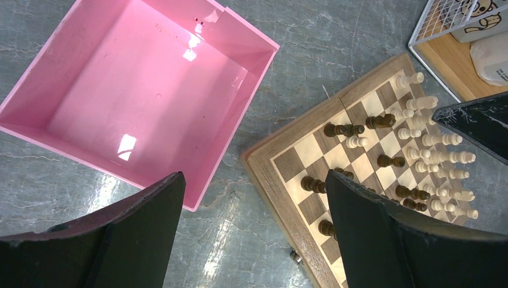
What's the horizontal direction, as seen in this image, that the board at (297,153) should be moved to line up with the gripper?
left
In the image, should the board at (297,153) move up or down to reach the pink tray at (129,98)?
up
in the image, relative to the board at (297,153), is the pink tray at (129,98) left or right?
left
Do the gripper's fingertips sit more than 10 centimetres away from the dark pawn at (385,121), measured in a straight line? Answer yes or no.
Yes
